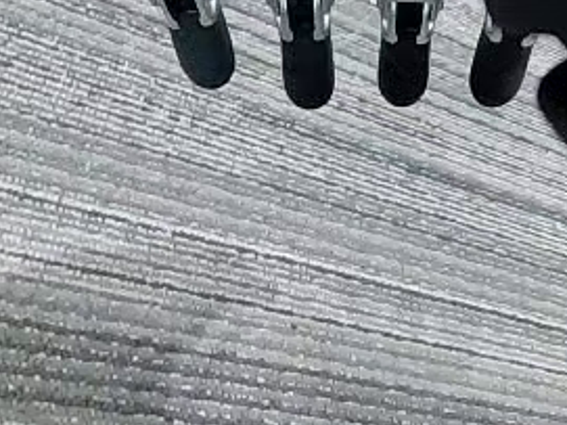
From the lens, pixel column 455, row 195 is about 377 mm away.
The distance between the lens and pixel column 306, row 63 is 185 mm.
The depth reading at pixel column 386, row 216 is 350 mm.
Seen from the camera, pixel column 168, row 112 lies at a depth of 324 mm.
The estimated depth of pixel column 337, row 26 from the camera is 403 mm.
